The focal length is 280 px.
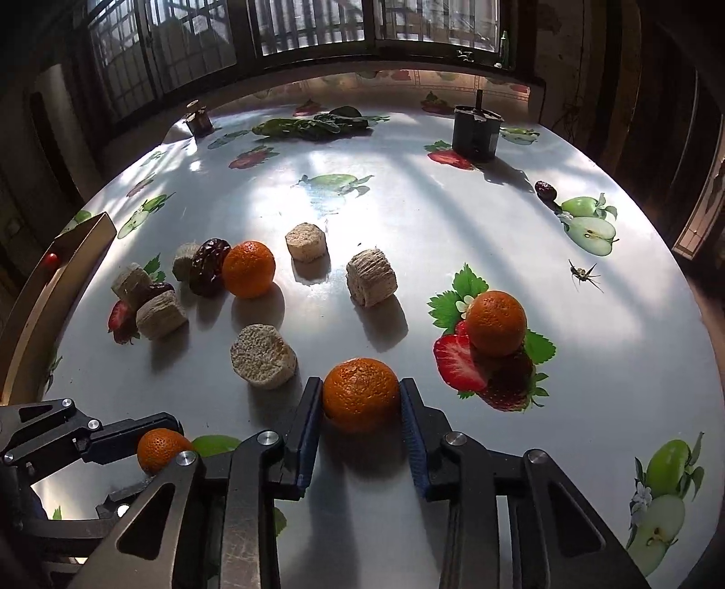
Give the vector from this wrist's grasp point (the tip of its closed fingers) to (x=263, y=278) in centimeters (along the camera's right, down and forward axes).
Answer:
(-5.7, -5.7, 2.8)

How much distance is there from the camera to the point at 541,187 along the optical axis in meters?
0.218

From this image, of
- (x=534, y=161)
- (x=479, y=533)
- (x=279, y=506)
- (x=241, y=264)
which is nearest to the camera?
(x=479, y=533)

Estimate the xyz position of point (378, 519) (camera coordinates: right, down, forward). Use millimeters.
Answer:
(9, 88, 94)

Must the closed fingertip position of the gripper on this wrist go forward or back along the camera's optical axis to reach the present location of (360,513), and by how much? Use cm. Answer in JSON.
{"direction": "back", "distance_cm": 3.3}

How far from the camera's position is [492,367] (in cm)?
13.1

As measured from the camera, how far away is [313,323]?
0.513 ft

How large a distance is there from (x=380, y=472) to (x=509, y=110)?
0.640m

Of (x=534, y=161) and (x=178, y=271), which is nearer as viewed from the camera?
(x=178, y=271)

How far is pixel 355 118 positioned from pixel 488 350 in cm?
37.7

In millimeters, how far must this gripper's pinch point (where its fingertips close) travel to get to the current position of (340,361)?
19

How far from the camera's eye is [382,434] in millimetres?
118

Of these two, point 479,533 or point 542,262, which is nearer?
point 479,533

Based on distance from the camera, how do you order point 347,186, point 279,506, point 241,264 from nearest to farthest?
point 279,506 < point 241,264 < point 347,186

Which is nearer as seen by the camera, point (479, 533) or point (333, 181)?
point (479, 533)

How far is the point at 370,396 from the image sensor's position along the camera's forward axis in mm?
103

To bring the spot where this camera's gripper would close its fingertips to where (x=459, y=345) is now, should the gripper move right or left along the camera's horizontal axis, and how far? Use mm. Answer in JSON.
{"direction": "right", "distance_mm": 53}

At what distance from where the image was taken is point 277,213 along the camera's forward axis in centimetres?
22.6

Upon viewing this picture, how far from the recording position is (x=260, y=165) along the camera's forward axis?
30.0cm

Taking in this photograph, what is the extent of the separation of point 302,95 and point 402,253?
22.17 inches

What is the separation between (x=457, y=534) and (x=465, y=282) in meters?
0.147

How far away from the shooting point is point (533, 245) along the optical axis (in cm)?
18.4

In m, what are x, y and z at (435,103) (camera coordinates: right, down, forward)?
(0.156, -0.419, 0.426)

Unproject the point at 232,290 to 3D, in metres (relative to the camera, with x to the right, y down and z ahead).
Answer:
(-0.077, -0.014, 0.158)

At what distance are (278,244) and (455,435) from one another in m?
0.177

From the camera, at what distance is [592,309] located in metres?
0.144

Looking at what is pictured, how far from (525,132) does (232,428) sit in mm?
552
